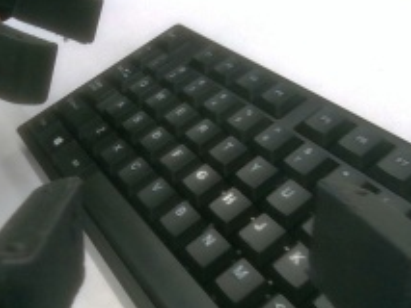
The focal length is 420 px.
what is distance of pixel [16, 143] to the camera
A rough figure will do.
approximately 10 in
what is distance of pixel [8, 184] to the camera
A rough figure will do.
approximately 9 in
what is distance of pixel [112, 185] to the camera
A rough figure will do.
approximately 8 in
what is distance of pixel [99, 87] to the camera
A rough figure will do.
approximately 10 in
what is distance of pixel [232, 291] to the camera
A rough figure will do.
approximately 6 in
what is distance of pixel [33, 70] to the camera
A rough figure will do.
approximately 5 in
